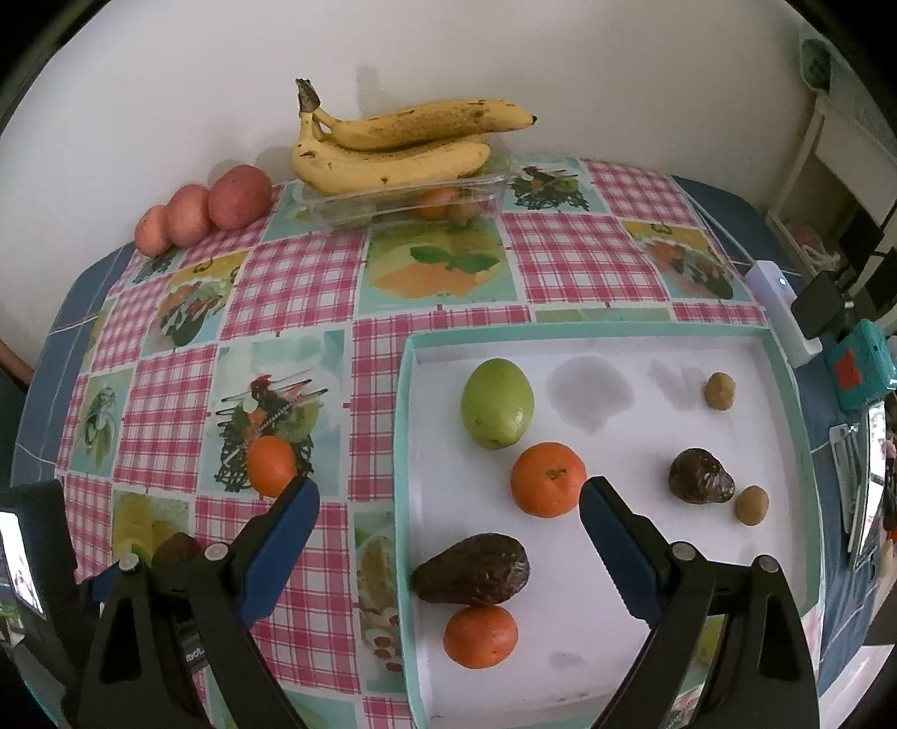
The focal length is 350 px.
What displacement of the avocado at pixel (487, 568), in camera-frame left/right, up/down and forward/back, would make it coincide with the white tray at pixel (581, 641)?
Right 2.2 in; down 2.3 in; forward 0.1 in.
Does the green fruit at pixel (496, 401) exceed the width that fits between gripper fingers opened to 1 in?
Yes.
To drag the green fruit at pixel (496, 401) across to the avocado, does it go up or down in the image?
Down.
